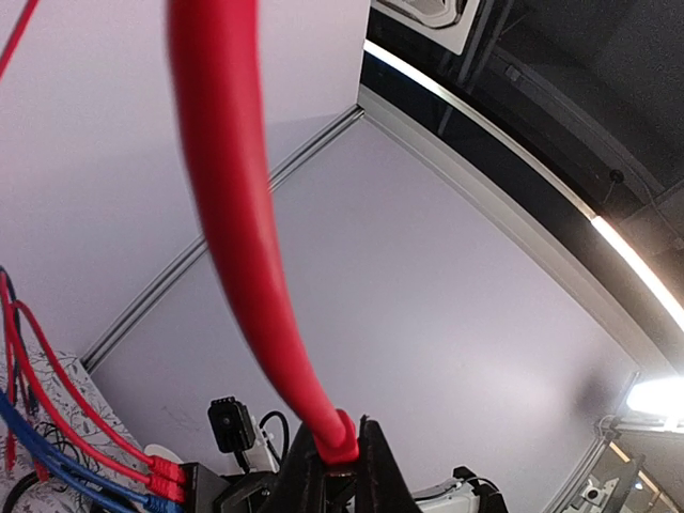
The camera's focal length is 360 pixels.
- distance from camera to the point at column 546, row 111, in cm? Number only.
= 200.8
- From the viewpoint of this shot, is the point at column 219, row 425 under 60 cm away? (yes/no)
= yes
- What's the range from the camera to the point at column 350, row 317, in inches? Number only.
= 30.4
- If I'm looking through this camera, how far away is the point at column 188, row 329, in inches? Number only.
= 29.6
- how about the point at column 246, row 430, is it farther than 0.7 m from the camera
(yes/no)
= no
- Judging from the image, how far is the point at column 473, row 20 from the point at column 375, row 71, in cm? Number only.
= 114.9
